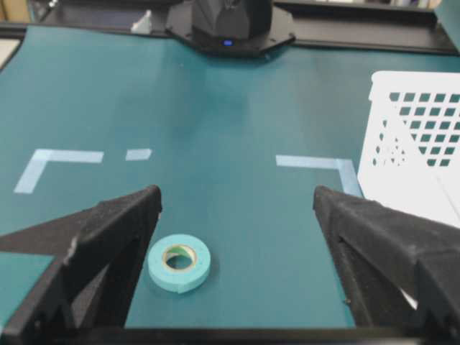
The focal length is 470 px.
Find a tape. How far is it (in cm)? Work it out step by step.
Location: (180, 280)
Opposite edges: (148, 264), (210, 264)
Size in the image = 210 - 148 = 62 px
True size ~ 5.2 cm
Distance = focal length * true size / size in the image = 470 * 5.2 / 62 = 39.4 cm
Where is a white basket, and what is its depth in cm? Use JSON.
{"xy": [410, 165], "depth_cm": 36.3}
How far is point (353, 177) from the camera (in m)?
0.509
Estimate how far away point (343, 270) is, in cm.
13.0
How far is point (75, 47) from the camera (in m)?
0.697
